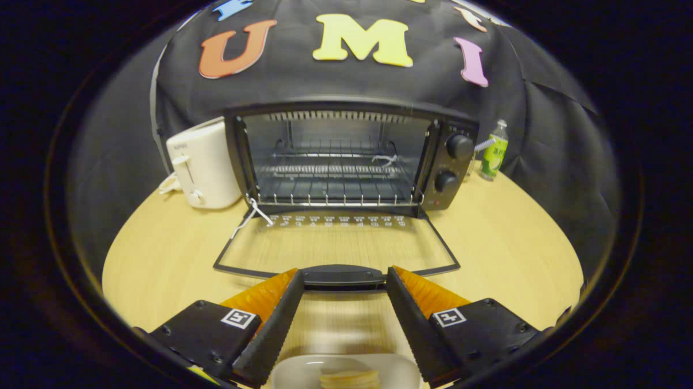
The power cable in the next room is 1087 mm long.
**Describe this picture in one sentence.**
A two-fingered gripper faces an open black toaster oven on a pale wooden table, with a white appliance and a bottle beside it and colourful letters on a dark cloth behind.

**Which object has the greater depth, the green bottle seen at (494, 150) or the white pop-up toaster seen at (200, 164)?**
the green bottle

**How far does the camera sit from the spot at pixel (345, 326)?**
13.6 centimetres

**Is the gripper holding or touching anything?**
The gripper's fingers are not gripping anything, though their tips are close to the handle of the open door and may be touching it.

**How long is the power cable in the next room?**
The power cable in the next room is 1087 mm long.

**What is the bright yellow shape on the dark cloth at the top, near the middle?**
A letter M

